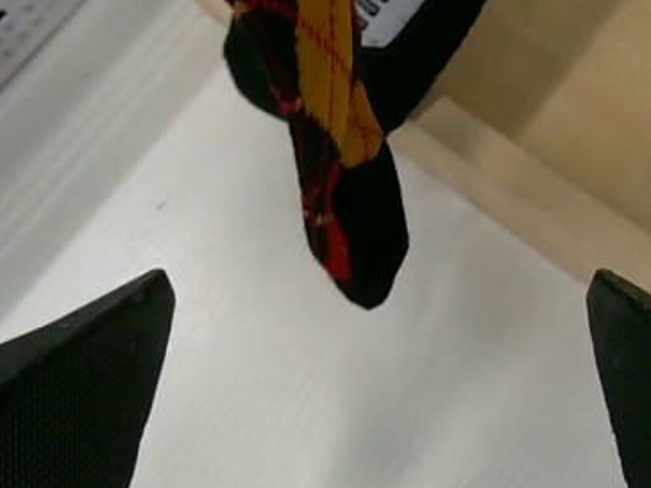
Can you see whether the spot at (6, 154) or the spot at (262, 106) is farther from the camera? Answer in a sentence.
That would be the spot at (6, 154).

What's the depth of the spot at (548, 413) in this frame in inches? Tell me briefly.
Close to 10.8 in.

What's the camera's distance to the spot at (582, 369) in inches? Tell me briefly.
Close to 10.8 in.

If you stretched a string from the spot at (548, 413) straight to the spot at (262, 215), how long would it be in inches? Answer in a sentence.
The distance is about 5.8 in.

